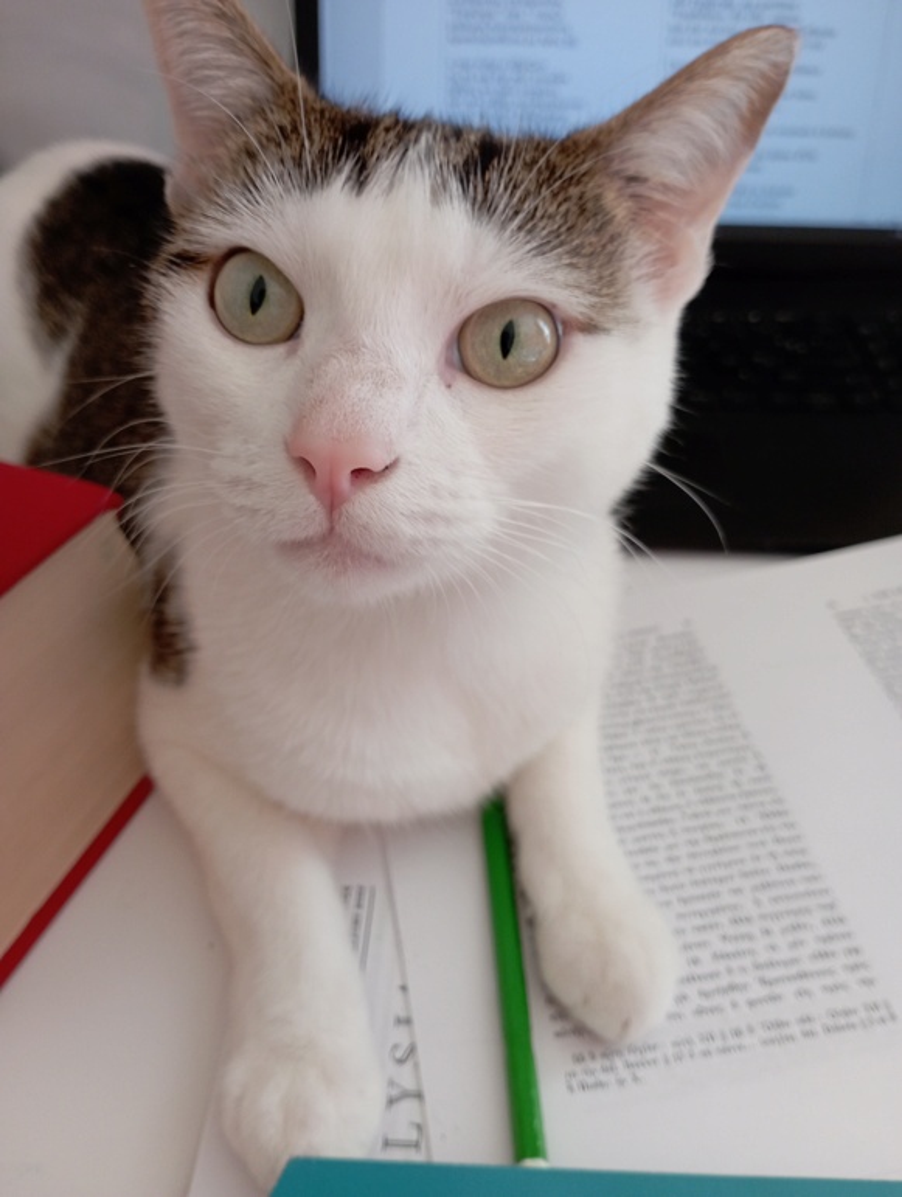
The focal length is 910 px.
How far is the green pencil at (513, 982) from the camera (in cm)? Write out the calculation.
Edges: (494, 800), (531, 1164)
Real span across the line of sight ~ 7.9 cm
Span in pixels = sqrt((531 - 494)**2 + (1164 - 800)**2) = 366 px
Distance from the camera = focal length * real span / span in pixels = 910 * 7.9 / 366 = 19.6 cm
